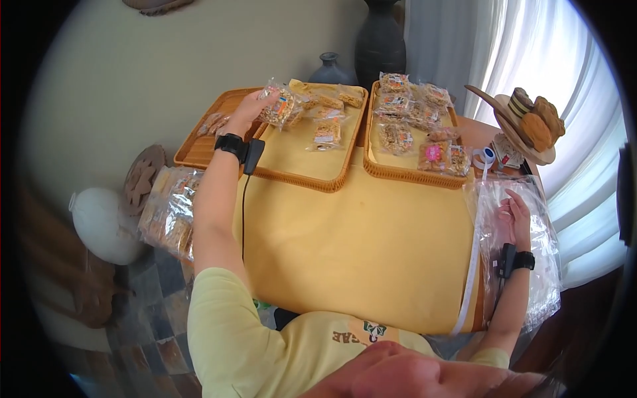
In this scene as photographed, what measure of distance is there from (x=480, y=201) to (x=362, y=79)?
1295mm

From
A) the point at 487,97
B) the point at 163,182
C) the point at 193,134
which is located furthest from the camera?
the point at 193,134

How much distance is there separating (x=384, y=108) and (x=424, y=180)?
0.206 metres

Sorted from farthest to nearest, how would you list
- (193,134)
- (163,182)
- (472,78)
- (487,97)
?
(472,78)
(193,134)
(163,182)
(487,97)

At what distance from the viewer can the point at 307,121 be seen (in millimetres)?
520

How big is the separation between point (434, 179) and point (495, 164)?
0.242 metres

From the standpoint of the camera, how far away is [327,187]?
0.398 m

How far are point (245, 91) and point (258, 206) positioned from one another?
1.514ft

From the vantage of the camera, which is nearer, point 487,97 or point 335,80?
point 487,97

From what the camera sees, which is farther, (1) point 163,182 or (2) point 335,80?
(2) point 335,80

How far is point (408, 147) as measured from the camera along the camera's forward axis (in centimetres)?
42.6

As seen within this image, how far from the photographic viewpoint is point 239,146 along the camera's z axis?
33.6 centimetres

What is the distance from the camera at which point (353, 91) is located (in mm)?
520

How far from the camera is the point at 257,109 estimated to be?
1.195 feet

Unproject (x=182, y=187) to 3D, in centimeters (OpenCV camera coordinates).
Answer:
(-32.2, -1.3, 38.0)

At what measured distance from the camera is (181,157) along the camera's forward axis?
530mm

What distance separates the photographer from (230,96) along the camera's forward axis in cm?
63.3

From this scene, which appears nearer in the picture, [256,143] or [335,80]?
[256,143]

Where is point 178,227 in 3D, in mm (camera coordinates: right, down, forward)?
(-312, 73, 351)

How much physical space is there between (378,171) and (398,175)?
0.139 feet

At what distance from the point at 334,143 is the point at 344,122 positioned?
92 millimetres

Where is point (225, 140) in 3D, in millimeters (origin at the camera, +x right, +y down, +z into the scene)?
(-173, -94, 318)

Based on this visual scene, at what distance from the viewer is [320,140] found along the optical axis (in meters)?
0.455
